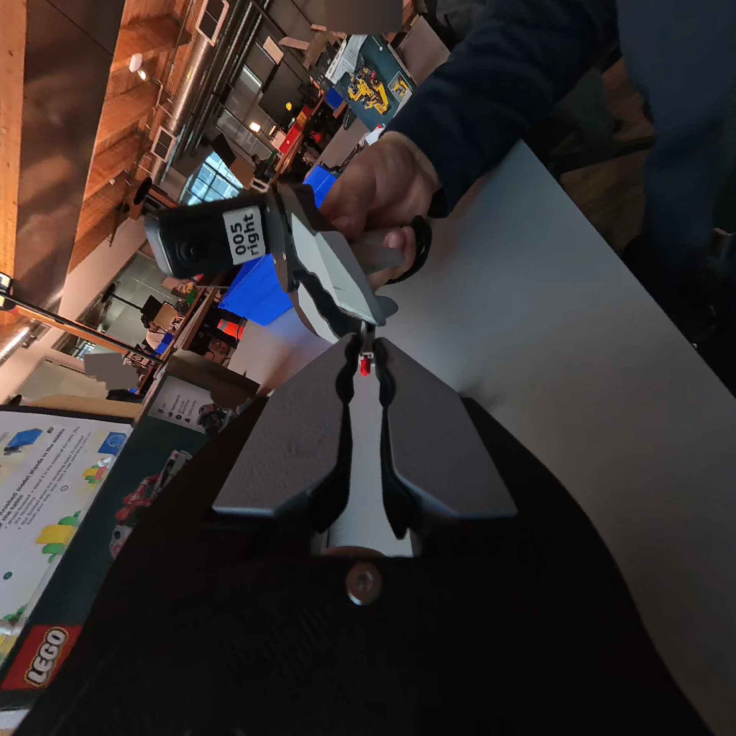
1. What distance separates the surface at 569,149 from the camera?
about 101.3 cm
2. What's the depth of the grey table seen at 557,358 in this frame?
about 17.0 cm
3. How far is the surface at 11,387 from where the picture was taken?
about 495.2 cm
